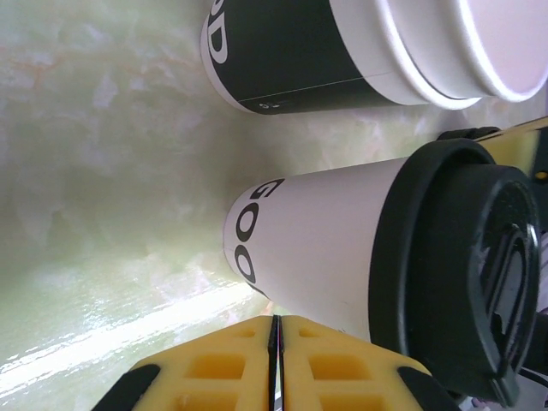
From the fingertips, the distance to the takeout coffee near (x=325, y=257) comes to 0.022 meters.
